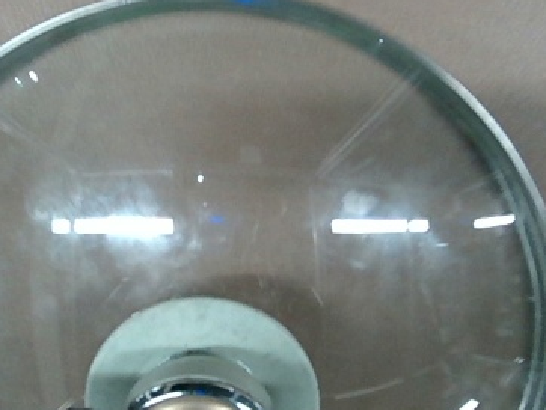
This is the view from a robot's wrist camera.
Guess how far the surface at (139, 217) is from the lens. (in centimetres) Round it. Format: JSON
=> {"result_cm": 19}
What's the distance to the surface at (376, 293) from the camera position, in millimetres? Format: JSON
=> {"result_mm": 203}
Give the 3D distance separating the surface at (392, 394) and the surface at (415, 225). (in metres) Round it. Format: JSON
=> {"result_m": 0.06}
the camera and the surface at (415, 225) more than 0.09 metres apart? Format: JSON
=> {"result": true}
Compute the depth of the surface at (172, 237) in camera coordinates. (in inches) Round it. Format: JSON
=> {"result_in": 8}
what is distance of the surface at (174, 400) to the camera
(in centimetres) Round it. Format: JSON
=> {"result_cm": 14}
